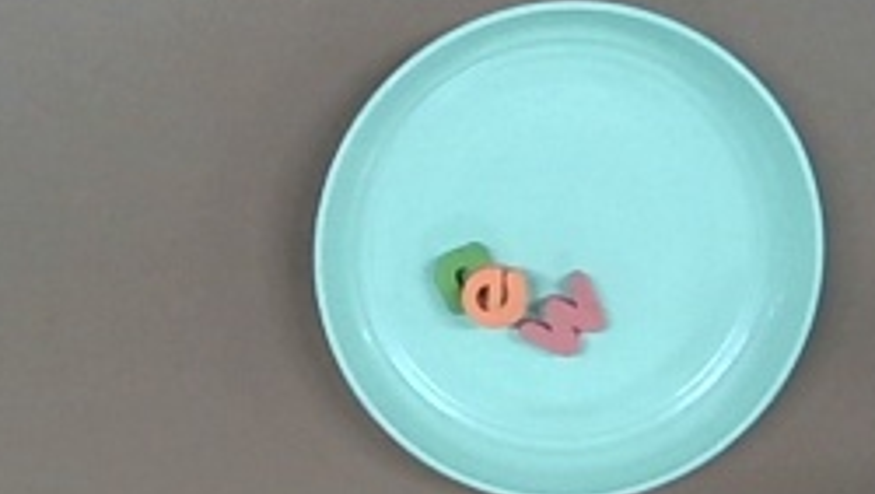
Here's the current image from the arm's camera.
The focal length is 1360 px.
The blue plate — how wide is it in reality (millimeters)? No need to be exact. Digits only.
197
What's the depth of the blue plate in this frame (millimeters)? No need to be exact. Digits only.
534
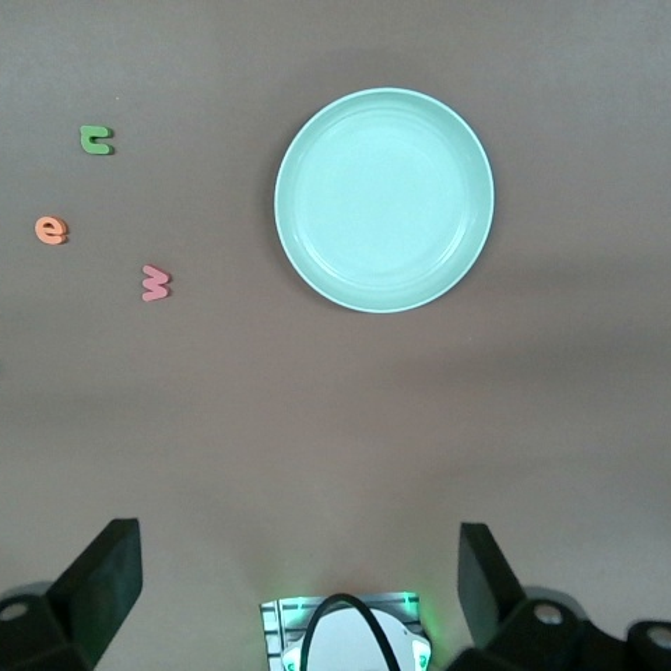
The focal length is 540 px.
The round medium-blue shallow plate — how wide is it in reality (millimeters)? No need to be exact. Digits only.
197
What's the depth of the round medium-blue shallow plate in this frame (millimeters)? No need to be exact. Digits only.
500
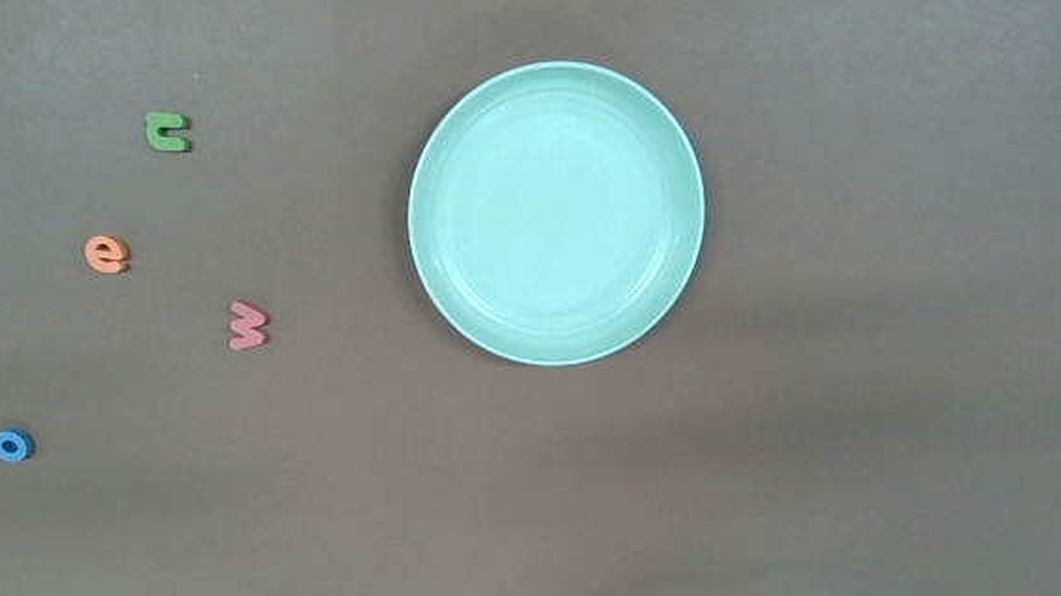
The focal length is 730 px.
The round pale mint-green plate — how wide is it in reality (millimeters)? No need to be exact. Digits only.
196
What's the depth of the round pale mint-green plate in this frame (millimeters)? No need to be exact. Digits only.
498
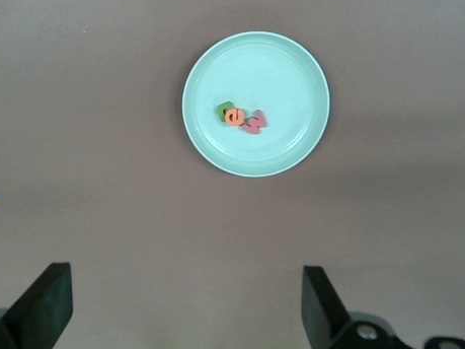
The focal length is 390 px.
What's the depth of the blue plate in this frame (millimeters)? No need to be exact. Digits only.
534
